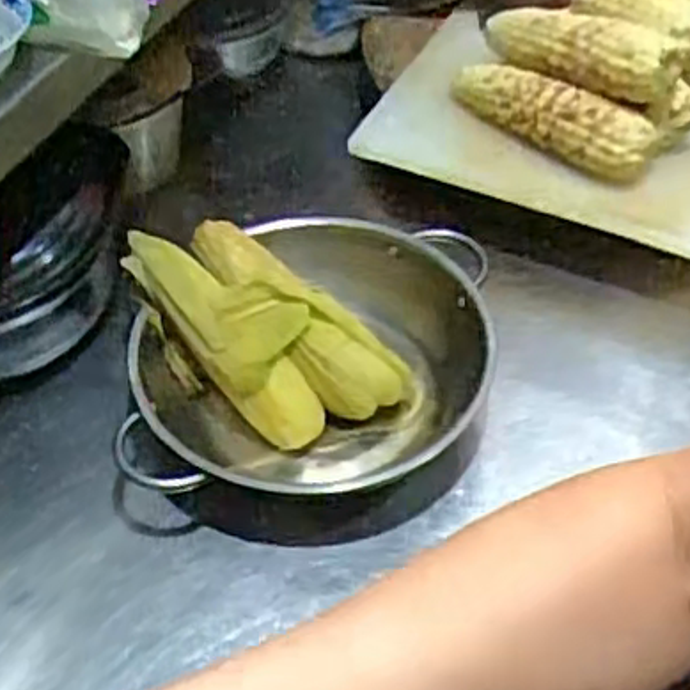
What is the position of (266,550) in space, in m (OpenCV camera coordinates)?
(-0.056, 0.147, 0.750)

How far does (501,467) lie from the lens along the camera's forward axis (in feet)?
2.653

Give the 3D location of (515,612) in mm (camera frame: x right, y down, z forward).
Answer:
(56, 89, 351)

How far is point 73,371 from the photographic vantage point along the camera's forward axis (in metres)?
0.866

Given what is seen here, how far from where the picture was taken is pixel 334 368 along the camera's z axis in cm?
79.9

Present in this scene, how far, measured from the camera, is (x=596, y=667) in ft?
1.151

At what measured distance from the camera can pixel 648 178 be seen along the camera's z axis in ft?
2.980

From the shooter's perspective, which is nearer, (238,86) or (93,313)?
(93,313)

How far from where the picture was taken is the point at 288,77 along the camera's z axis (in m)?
1.170

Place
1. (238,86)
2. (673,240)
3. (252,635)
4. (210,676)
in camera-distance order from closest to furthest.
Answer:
1. (210,676)
2. (252,635)
3. (673,240)
4. (238,86)

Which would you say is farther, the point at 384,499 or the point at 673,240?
the point at 673,240

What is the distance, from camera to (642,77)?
87.8cm

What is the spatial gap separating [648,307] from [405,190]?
31.3 cm

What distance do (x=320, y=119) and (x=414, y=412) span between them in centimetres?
49.4

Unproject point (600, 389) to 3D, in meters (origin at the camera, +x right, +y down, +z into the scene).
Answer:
(0.208, 0.036, 0.867)

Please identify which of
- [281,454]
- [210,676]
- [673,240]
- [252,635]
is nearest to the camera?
[210,676]

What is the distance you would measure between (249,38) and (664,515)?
85.0 centimetres

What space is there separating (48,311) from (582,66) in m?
0.488

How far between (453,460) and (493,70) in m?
0.368

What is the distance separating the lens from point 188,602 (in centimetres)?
72.8

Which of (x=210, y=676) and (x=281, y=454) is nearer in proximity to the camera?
(x=210, y=676)

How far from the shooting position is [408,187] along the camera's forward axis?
44.67 inches

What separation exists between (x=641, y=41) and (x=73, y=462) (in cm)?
58.3
